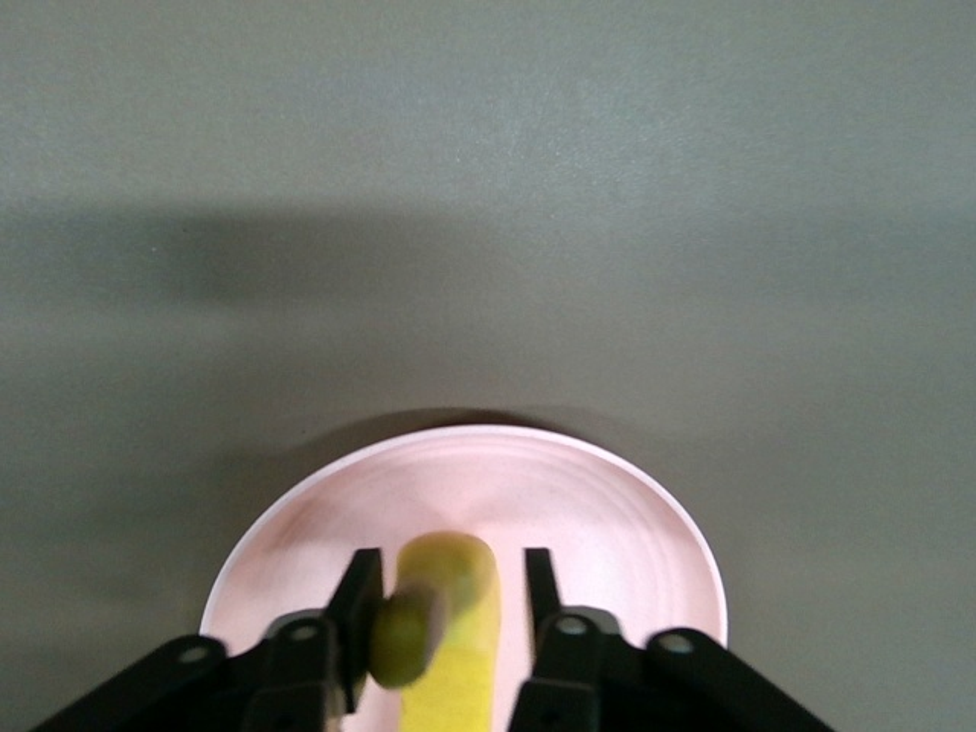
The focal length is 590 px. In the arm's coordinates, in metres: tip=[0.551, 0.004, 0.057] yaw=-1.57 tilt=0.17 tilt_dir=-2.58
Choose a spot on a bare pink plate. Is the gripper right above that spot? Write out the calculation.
Bare pink plate: pixel (513, 487)
Where the gripper would land: (452, 583)
Offset right in the picture: about 0.024 m
Offset up in the picture: about 0.001 m
Picture right, in the arm's axes = (cos(yaw), sin(yaw)) = (cos(-1.57), sin(-1.57)) = (0.001, -1.000)
Picture up, in the arm's axes = (-sin(yaw), cos(yaw)) = (1.000, 0.001)
Move = offset right * picture right + offset up * picture up = 0.024 * (0.001, -1.000) + 0.001 * (1.000, 0.001) = (0.001, -0.024) m
Goal = tip + move = (0.551, 0.004) + (0.001, -0.024) = (0.552, -0.020) m
Distance to move = sqrt(0.001^2 + (-0.024)^2) = 0.024 m
Lined up (within 0.02 m)? 0.024 >= 0.02, so no
